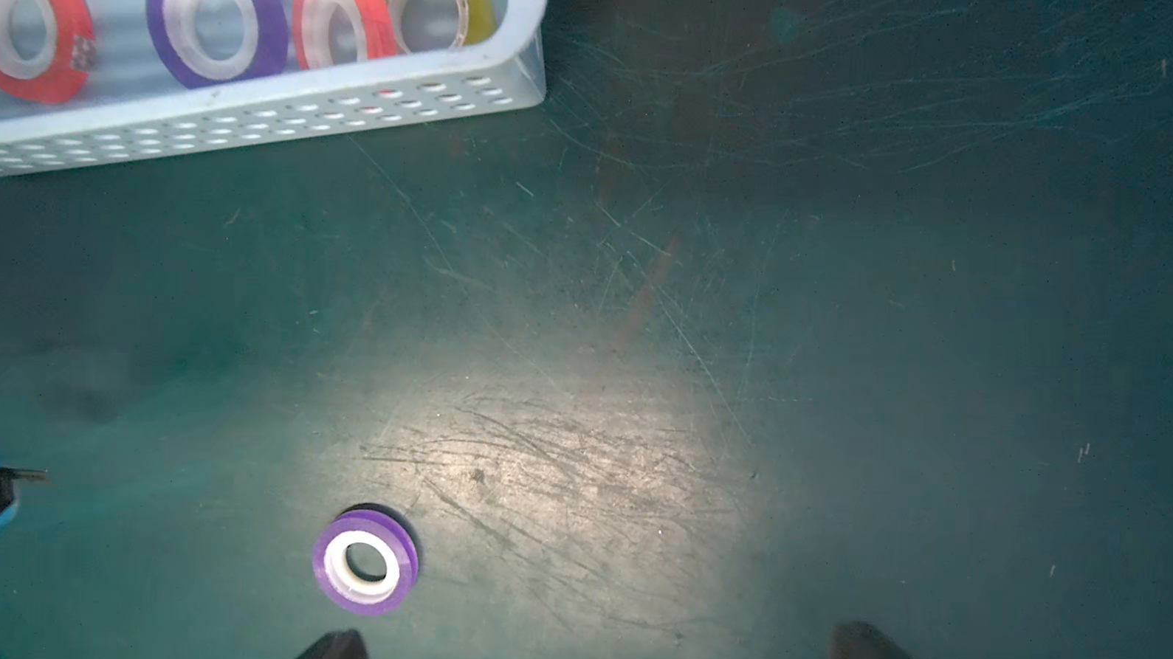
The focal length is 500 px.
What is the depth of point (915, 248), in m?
0.21
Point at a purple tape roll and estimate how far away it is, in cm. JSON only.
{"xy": [178, 40], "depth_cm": 20.9}
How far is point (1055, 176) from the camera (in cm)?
20.2
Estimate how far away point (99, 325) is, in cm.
24.4
